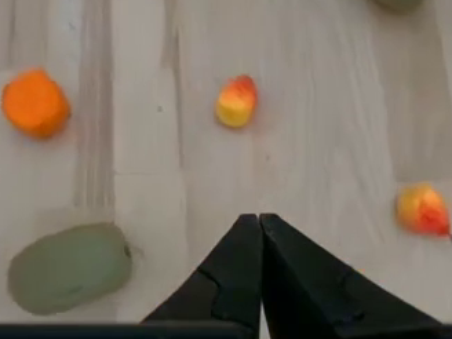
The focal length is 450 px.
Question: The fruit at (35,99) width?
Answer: That'd be about 4.2 cm.

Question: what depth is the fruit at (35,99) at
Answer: About 27.8 cm.

